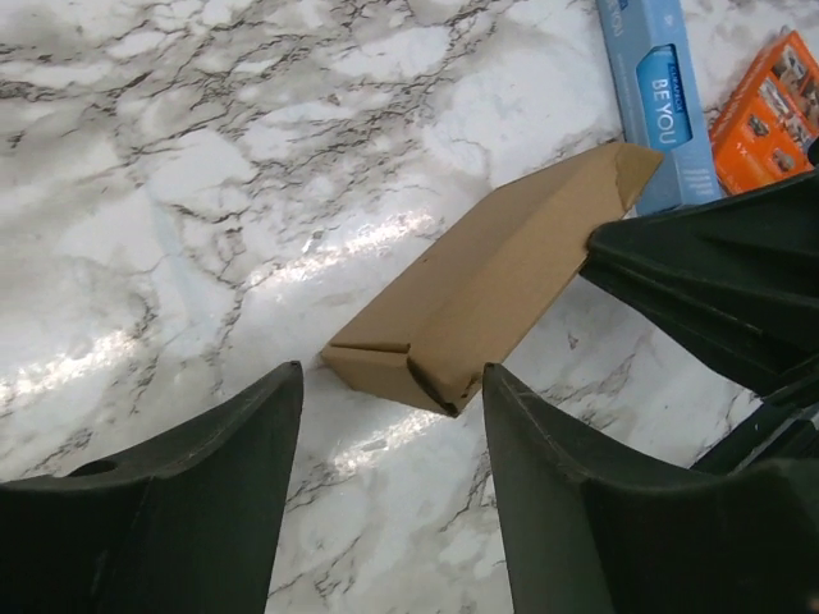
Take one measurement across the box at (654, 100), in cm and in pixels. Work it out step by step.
Physical size ≈ 4.7 cm
Edge pixels: (620, 107), (698, 93)
Size in pixels = √((698 − 620)² + (107 − 93)²) = 79 px
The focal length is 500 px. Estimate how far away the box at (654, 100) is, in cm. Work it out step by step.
Depth = focal length × physical size / size in pixels = 500 × 4.7 / 79 = 29.7 cm
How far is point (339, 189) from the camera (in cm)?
24.2
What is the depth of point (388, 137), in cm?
25.7
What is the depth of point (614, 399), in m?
0.295
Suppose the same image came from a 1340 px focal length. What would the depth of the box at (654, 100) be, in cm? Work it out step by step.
Depth = focal length × physical size / size in pixels = 1340 × 4.7 / 79 = 79.7 cm
